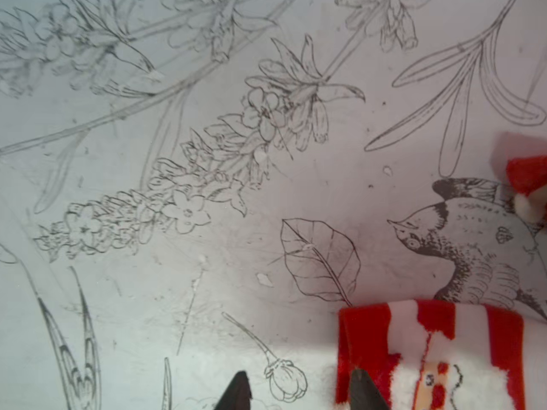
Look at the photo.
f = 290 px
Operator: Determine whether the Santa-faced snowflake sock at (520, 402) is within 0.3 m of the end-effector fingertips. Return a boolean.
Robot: True
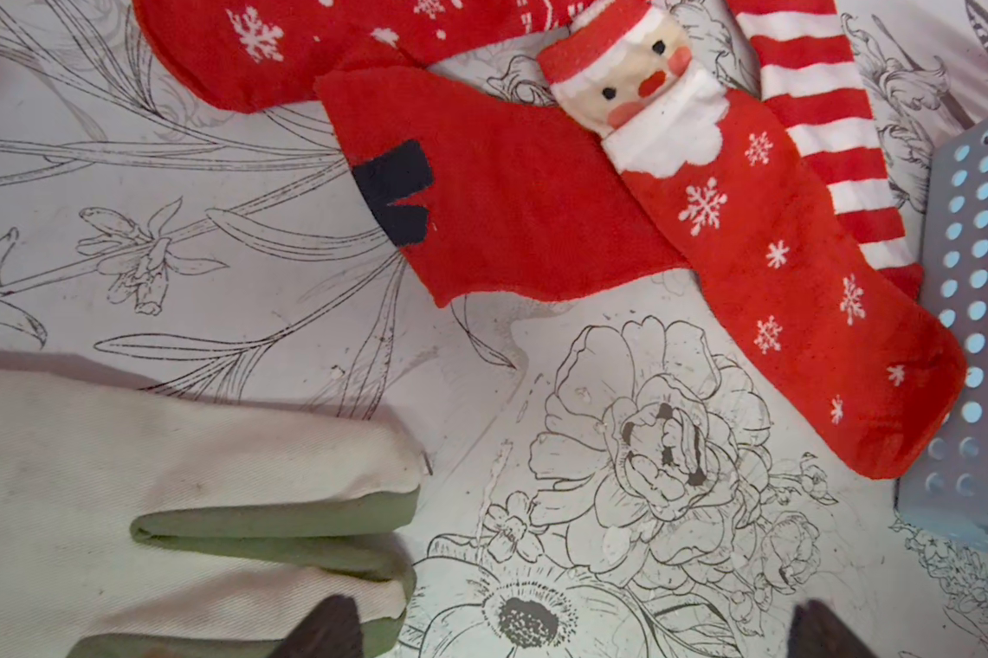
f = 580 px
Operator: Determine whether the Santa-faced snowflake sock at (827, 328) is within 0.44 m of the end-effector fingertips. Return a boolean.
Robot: True
